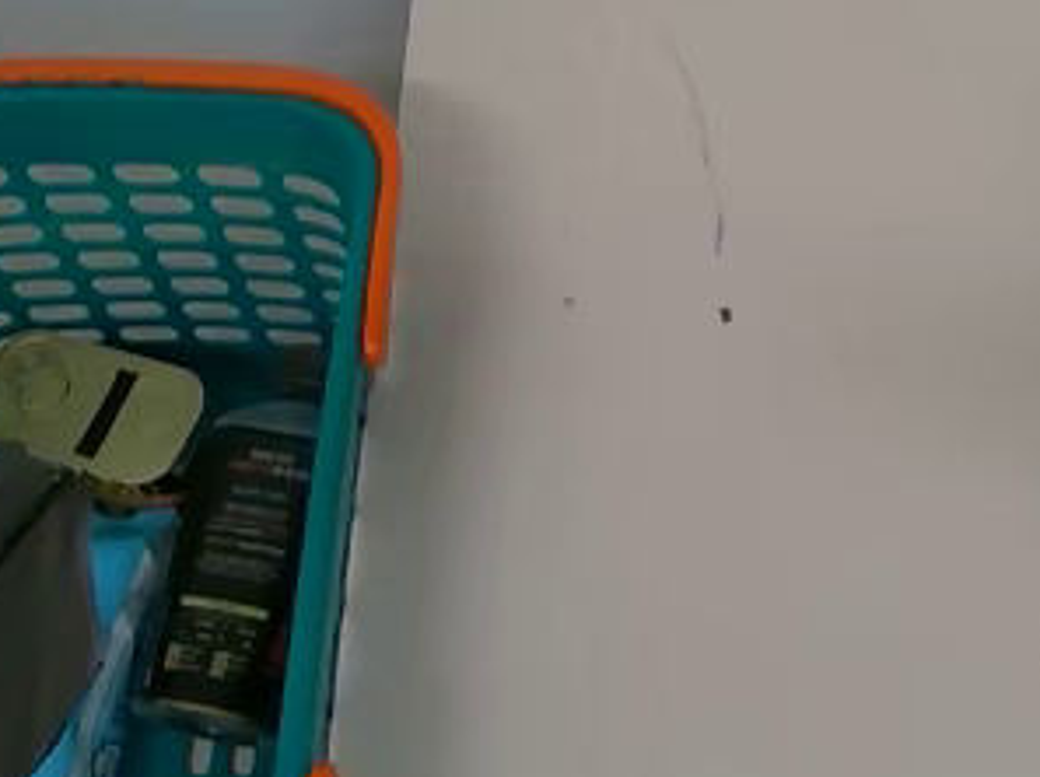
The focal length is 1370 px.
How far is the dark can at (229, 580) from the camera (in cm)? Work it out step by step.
Actual size ≈ 12.4 cm
Edge pixels: (205, 729), (256, 422)
Size in the image = √((256 − 205)² + (729 − 422)²) = 311 px
Depth = focal length × actual size ÷ size in the image = 1370 × 12.4 ÷ 311 = 54.6 cm
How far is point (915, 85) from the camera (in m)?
0.547
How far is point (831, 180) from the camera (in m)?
0.527
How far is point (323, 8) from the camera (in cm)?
66.3
